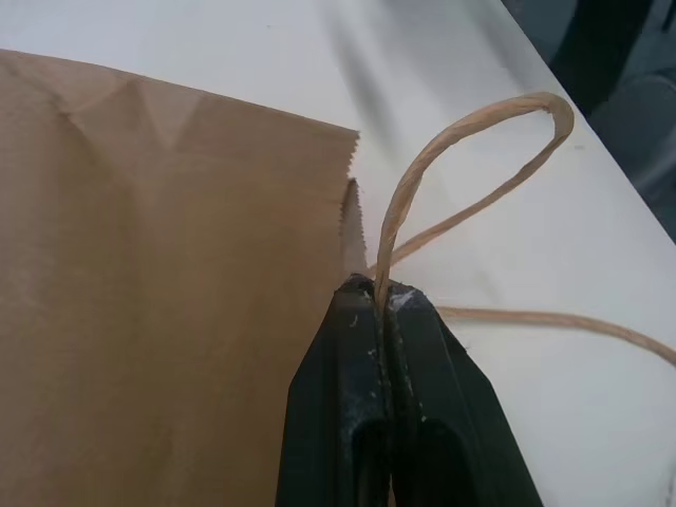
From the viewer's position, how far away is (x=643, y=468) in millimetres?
124

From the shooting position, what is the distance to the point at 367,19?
10.45 inches

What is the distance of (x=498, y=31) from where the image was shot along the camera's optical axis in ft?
0.790

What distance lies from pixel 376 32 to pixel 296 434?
0.852ft

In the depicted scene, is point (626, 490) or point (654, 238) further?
point (654, 238)

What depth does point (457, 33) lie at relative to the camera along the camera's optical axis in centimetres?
24.5

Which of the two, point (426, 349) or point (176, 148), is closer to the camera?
point (426, 349)

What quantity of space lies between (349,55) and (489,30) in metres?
0.083

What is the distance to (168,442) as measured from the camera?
0.275 ft

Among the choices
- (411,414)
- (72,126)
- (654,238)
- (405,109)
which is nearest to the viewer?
(411,414)

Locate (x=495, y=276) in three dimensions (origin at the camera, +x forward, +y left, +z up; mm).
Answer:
(162, -61, -8)

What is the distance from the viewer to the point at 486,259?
16.6 cm

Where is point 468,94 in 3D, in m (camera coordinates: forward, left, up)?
(0.217, -0.067, 0.083)

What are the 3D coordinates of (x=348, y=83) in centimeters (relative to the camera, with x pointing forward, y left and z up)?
(23.8, -0.5, 9.7)

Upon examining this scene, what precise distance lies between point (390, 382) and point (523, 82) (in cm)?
20.3

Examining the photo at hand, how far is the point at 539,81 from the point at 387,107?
0.078 metres

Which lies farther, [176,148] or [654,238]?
[654,238]

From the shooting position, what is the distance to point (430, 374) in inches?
2.48

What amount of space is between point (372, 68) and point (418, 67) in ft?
0.087

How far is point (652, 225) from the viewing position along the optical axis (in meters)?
0.163

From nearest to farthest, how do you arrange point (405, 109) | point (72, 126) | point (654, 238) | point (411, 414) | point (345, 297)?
point (411, 414), point (345, 297), point (72, 126), point (654, 238), point (405, 109)

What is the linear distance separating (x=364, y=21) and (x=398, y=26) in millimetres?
23

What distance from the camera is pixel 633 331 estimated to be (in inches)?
5.67
